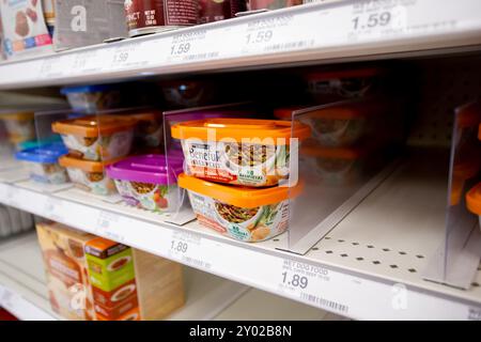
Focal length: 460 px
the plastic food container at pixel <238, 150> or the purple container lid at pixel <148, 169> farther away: purple container lid
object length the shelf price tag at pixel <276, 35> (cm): 6
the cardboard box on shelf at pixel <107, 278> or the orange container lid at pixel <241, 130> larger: cardboard box on shelf
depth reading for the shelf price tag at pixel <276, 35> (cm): 40
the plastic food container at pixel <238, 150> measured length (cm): 13
